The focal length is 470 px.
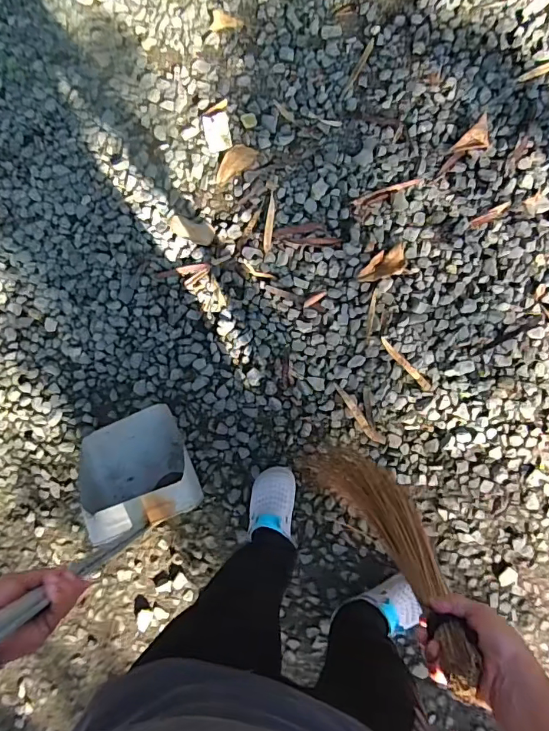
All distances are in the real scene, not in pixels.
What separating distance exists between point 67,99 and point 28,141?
0.176 m

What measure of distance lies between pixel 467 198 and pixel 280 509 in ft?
3.075

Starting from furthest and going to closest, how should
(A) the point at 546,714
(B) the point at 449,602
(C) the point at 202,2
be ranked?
(C) the point at 202,2
(B) the point at 449,602
(A) the point at 546,714

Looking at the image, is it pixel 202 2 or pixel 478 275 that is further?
pixel 202 2

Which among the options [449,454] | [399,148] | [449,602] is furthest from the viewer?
[399,148]

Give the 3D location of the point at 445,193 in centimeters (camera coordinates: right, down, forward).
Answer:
(45.3, -45.8, 124.3)

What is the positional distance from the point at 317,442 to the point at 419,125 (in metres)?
0.908

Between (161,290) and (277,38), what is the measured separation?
0.818m

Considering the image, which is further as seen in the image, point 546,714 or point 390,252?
point 390,252

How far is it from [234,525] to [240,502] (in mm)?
60

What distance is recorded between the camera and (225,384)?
1263 millimetres

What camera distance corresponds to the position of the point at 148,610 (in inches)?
48.84

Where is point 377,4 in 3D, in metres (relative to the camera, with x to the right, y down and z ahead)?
(0.297, -1.039, 1.344)

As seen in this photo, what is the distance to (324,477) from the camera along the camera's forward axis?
1.198 m

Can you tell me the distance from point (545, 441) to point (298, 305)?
69.3 centimetres

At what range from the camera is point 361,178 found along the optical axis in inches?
50.44

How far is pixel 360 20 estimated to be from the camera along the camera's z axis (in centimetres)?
134.7

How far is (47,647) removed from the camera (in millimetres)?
1249

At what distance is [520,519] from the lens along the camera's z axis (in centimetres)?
111.9

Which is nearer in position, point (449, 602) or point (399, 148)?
point (449, 602)

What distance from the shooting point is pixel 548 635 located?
1.074 metres

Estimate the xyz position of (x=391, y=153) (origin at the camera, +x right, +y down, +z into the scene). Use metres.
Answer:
(0.320, -0.582, 1.282)

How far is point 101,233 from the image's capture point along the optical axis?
1372 millimetres
